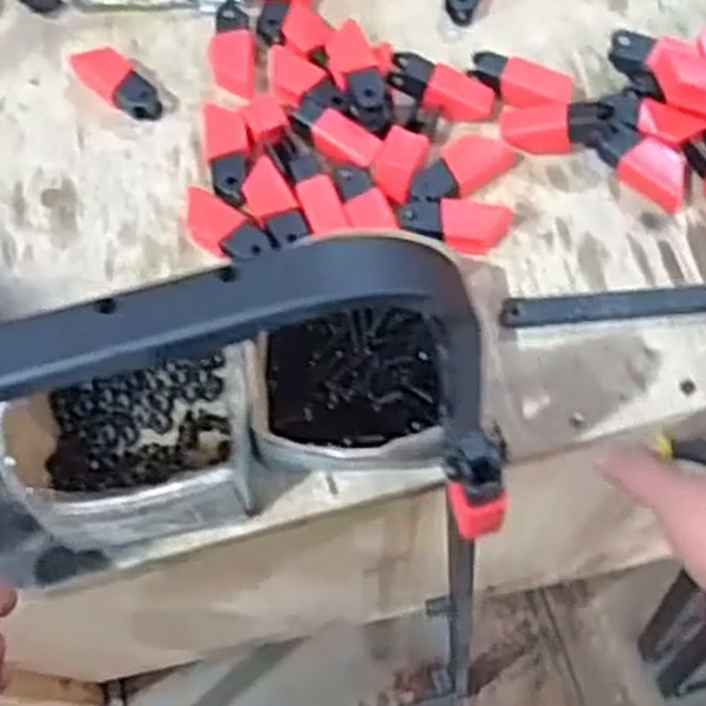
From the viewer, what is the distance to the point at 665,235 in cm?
78.7

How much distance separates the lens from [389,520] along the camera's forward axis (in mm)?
895

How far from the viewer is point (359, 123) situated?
80.2 centimetres

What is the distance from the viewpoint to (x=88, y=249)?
2.622 feet

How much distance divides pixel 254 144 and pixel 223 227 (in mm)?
81

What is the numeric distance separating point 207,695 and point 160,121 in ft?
2.85

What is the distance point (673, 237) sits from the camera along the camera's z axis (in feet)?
2.58

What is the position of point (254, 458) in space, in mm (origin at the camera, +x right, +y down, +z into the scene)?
(-68, 73, 699)

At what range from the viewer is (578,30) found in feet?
2.87

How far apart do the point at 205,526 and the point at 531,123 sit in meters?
0.41

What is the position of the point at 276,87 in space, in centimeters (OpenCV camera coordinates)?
(-6.5, -22.4, 83.0)

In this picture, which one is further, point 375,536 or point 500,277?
point 375,536

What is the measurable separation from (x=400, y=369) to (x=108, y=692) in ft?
2.96

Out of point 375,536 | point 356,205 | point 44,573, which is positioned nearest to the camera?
point 44,573

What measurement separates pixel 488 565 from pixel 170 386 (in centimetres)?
79.4

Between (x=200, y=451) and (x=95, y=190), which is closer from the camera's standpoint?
(x=200, y=451)

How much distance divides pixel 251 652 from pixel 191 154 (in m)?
0.84

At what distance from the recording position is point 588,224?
2.597 feet

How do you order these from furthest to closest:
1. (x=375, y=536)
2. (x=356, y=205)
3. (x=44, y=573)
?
(x=375, y=536), (x=356, y=205), (x=44, y=573)

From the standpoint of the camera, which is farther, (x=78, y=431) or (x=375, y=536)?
(x=375, y=536)

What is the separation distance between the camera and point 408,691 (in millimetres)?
1401

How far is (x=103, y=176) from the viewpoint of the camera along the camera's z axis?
82.5 centimetres

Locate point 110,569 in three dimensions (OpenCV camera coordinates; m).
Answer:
(-0.169, 0.150, 0.709)
